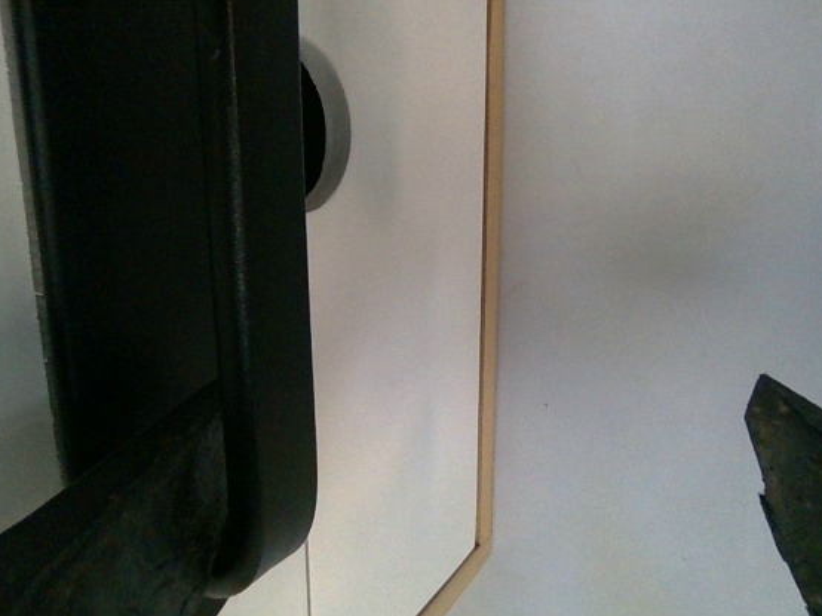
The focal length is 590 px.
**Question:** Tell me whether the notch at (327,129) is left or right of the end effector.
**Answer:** The notch at (327,129)? left.

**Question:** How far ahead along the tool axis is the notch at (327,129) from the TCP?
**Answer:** 6.6cm forward.

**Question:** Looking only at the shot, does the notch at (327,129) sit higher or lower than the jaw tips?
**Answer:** The notch at (327,129) is higher in the shot.

